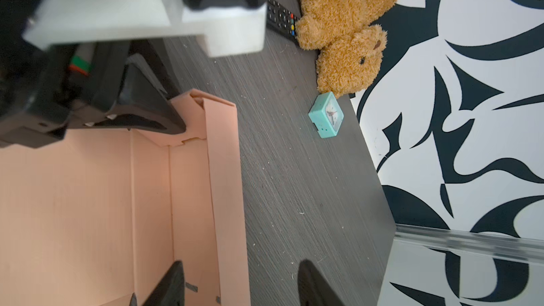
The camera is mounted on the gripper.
Should a centred tool travel towards or away from the left side of the frame to grab the paper box at (65,225)?
Answer:
towards
Which side of the frame, left or right, holds the paper box at (65,225)?
Answer:
left
